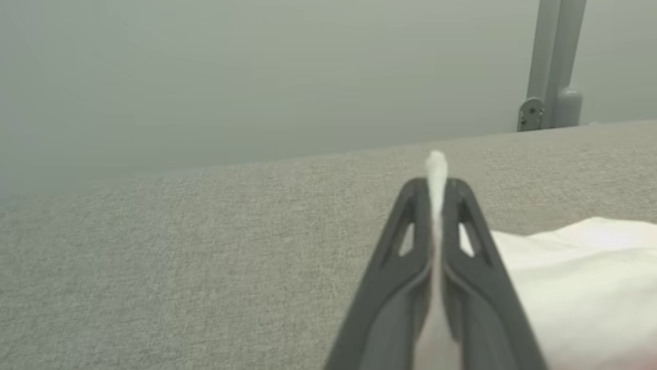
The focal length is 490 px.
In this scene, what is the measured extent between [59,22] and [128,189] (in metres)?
0.330

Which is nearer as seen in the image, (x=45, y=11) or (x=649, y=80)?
(x=45, y=11)

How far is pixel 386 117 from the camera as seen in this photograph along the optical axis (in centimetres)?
65.5

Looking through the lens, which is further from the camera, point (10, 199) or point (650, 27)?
point (650, 27)

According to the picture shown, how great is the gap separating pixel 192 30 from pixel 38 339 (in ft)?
1.365

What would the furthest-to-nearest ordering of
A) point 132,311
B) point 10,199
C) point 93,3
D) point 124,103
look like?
point 124,103
point 93,3
point 10,199
point 132,311

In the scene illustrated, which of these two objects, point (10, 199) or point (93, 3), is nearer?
point (10, 199)

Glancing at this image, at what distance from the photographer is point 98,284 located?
263 millimetres

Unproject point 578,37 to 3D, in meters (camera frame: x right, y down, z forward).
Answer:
(0.338, -0.202, 0.603)

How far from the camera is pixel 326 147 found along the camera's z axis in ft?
2.208

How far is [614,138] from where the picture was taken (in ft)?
1.067

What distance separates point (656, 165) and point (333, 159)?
0.219 m

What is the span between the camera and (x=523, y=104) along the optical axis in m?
0.653

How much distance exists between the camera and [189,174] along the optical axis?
13.65 inches

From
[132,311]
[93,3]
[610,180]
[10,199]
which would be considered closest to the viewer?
[132,311]

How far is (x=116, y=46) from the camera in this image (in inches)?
22.98

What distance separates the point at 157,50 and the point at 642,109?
2.232ft

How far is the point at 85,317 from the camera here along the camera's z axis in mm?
247

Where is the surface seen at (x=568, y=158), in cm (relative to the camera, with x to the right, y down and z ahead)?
(16.3, -1.8, 30.8)

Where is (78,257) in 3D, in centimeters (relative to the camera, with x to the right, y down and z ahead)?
(-13.1, 3.8, 28.5)

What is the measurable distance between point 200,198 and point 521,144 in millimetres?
221

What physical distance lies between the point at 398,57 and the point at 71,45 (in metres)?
0.368

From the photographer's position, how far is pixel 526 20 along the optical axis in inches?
22.85
